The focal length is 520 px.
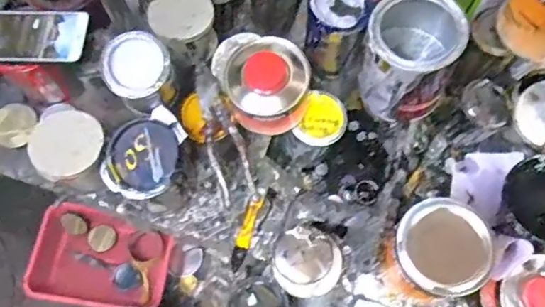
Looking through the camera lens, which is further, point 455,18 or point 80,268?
point 80,268

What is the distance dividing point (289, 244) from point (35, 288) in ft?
2.415

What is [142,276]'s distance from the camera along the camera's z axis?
123.3 centimetres

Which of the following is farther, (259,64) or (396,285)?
(396,285)

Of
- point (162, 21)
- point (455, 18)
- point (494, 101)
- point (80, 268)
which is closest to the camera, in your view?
point (455, 18)

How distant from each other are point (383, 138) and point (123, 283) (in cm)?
77.4

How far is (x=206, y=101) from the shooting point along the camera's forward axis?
0.646 m

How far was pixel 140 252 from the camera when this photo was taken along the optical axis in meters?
1.254

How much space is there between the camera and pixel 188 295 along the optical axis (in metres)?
1.242

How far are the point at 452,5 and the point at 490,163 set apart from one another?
0.902 ft

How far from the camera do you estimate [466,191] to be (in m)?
0.739

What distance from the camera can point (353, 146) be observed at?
2.497ft

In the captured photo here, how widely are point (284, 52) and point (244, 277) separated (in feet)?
2.514

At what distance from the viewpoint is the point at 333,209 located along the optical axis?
694 mm

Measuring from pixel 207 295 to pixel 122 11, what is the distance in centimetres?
76.1

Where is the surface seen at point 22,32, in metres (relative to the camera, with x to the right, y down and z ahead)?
(-0.334, -0.161, 0.687)

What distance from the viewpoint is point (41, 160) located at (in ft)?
2.118

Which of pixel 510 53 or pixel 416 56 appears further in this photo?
pixel 510 53

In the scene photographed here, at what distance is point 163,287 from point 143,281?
5.0 cm

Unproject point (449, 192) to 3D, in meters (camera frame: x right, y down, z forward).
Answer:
(0.256, 0.056, 0.745)

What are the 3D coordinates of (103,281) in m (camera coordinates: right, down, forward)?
(-0.410, 0.312, 1.253)

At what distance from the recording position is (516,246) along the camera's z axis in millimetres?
661

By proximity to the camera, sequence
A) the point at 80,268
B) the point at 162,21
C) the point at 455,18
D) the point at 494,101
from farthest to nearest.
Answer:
the point at 80,268
the point at 494,101
the point at 162,21
the point at 455,18
